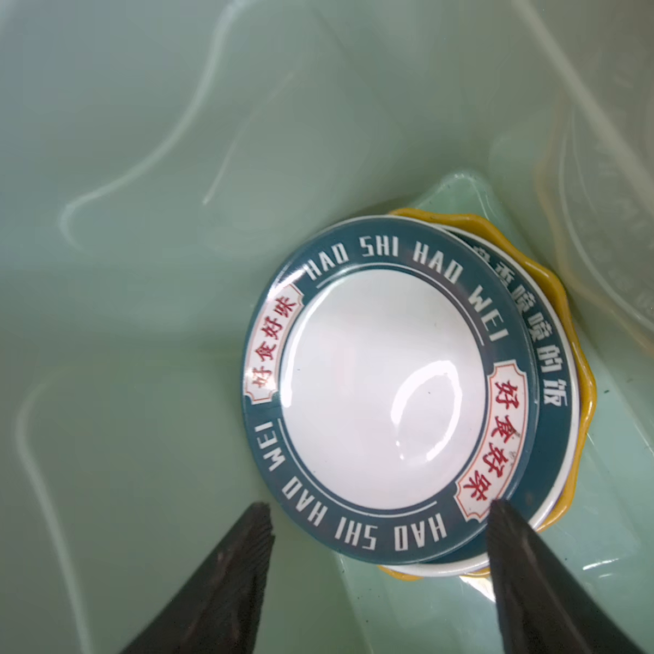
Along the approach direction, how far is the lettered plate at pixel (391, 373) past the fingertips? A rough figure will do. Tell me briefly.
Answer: The lettered plate at pixel (391, 373): 120 mm.
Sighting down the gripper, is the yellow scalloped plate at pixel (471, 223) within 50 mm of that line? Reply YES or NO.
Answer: NO.
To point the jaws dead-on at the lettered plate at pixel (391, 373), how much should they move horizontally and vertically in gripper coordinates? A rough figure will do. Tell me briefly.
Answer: Move 11 mm right and 43 mm down.
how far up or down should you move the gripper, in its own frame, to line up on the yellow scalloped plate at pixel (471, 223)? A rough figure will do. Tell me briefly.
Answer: It's 35 mm up.
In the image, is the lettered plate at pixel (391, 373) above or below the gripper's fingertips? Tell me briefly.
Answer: The lettered plate at pixel (391, 373) appears above the gripper's fingertips in the image.
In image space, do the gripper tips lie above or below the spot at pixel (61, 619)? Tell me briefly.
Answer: The gripper tips appear above the spot at pixel (61, 619) in the shot.
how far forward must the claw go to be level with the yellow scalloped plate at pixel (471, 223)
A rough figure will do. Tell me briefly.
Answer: Roughly 148 mm.
